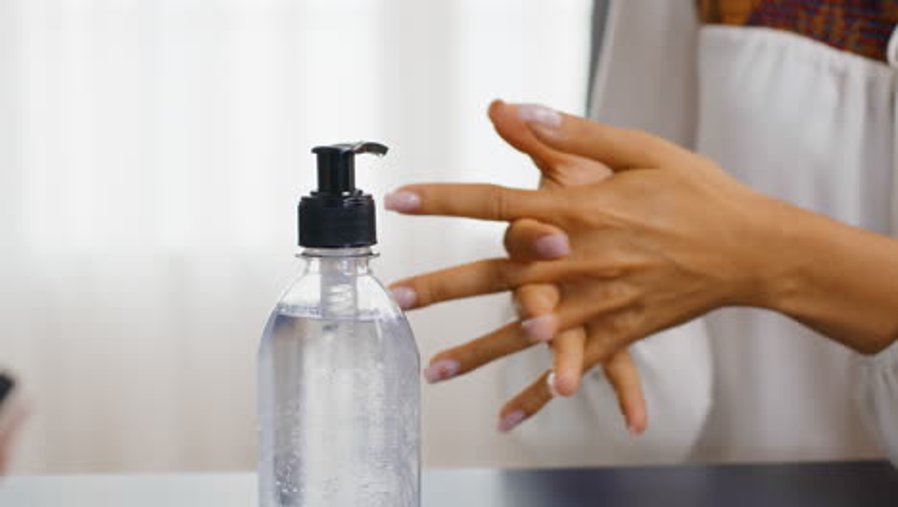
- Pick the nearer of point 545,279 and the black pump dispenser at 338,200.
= black pump dispenser at 338,200
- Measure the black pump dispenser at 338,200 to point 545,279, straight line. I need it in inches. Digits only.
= 9.5
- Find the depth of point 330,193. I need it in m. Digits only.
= 0.728
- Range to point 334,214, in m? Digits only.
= 0.724
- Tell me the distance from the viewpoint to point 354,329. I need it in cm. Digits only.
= 77.1
